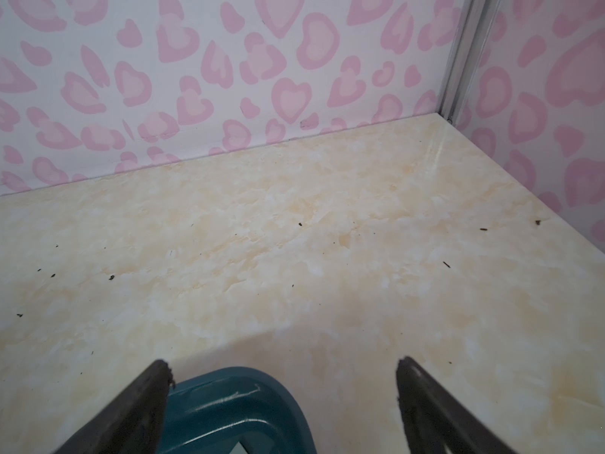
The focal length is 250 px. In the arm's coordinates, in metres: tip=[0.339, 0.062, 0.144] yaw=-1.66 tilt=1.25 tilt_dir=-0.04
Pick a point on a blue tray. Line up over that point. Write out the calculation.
Blue tray: at (233, 405)
Going straight down, the gripper lands at: (298, 415)
Error right in the picture ≈ -0.050 m
Error up in the picture ≈ 0.014 m
Picture right, in the arm's axes = (cos(yaw), sin(yaw)) = (cos(-1.66), sin(-1.66)) = (-0.089, -0.996)
Picture up, in the arm's axes = (-sin(yaw), cos(yaw)) = (0.996, -0.089)
Move = error right × picture right + error up × picture up = -0.050 × (-0.089, -0.996) + 0.014 × (0.996, -0.089) = (0.018, 0.049) m
Target = tip + move = (0.339, 0.062) + (0.018, 0.049) = (0.357, 0.111) m
Length of the move = √(0.018² + 0.049²) = 0.052 m
Lined up before moving (within 0.02 m)? 0.052 ≥ 0.02, so no
